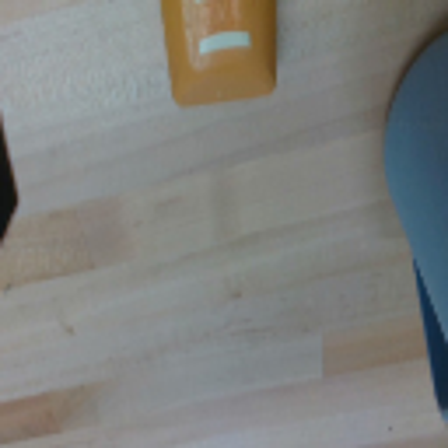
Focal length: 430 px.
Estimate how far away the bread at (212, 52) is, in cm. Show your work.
Real size ≈ 4.0 cm
Opposite edges: (169, 52), (274, 52)
Apparent size = 274 − 169 = 105 px
Depth = focal length × real size / apparent size = 430 × 4.0 / 105 = 16.4 cm
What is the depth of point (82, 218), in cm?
22.9
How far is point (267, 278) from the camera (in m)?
0.26
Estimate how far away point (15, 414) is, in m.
0.30
